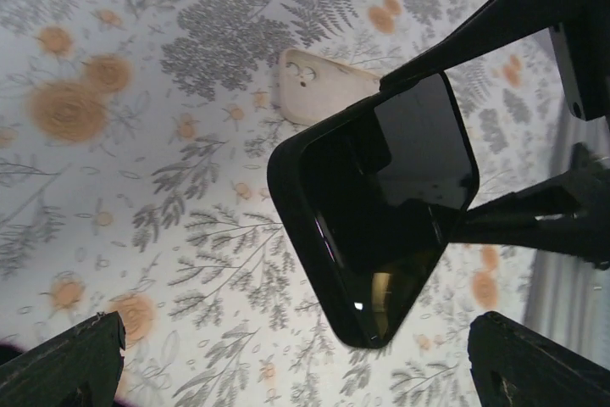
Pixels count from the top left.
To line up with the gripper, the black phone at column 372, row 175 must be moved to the left in this image.
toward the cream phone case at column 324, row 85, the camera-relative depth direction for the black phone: farther
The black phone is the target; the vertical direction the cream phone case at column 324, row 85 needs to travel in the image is down.
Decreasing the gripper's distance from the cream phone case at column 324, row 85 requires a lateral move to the right.
